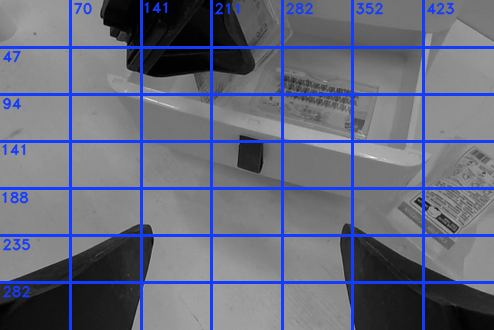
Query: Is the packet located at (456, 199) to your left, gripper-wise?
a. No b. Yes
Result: a
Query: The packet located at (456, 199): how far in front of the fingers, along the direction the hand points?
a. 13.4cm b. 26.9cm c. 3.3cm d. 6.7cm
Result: a
